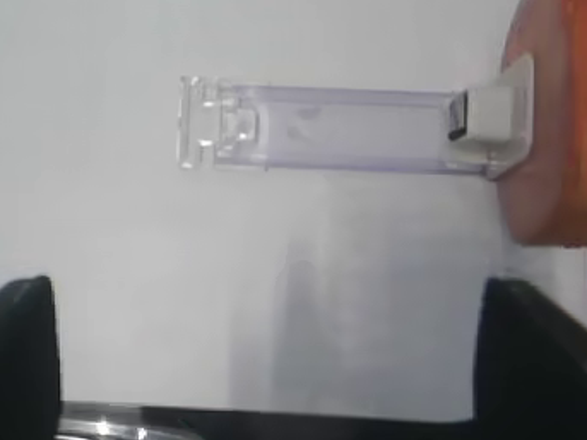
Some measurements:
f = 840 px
**Say how far the surface at (122, 360) is from the surface at (81, 33).
1. 13.5 cm 2. 26.6 cm**
1

**Say how far the surface at (515, 40) is from the surface at (4, 120).
1. 6.8 cm 2. 36.0 cm 3. 11.8 cm 4. 20.6 cm**
4

**Say how far the surface at (416, 83) is from the surface at (415, 245).
1. 13.6 cm 2. 6.7 cm**
2

